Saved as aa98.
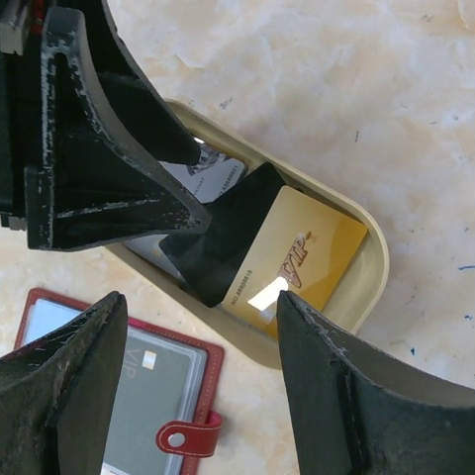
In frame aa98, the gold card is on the right.
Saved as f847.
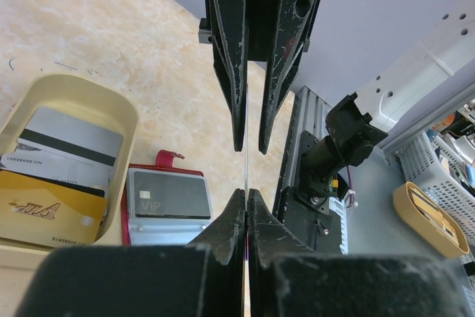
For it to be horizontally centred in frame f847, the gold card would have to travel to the right.
